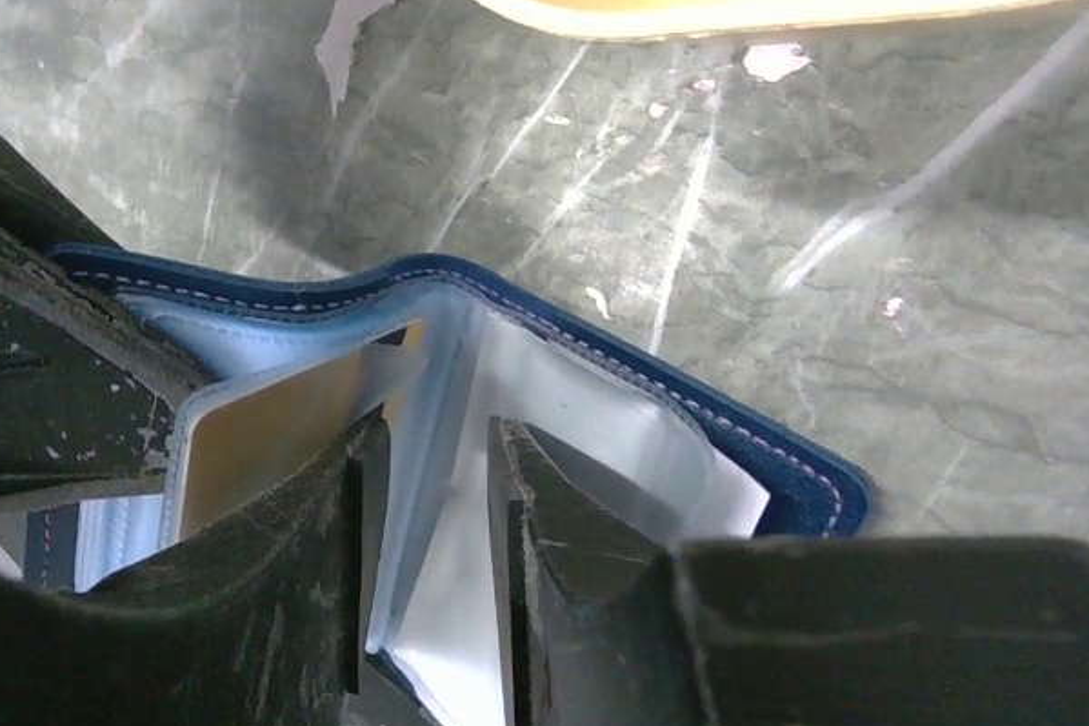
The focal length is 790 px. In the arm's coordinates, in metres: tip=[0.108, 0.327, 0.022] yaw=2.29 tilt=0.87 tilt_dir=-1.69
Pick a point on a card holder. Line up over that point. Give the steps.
Card holder: pixel (420, 335)
Spot straight below the gripper: (454, 430)
Offset right in the image ≈ -0.002 m
Offset up in the image ≈ 0.020 m
Image right, in the arm's axes = (cos(yaw), sin(yaw)) = (cos(2.29), sin(2.29)) = (-0.659, 0.752)
Image up, in the arm's axes = (-sin(yaw), cos(yaw)) = (-0.752, -0.659)
Move = offset right · image right + offset up · image up = -0.002 · (-0.659, 0.752) + 0.020 · (-0.752, -0.659) = (-0.014, -0.015) m
Target = tip + move = (0.108, 0.327) + (-0.014, -0.015) = (0.094, 0.312) m
Length of the move = √((-0.014)² + (-0.015)²) = 0.021 m
Lined up to begin with (within 0.02 m)? 0.021 ≥ 0.02, so no
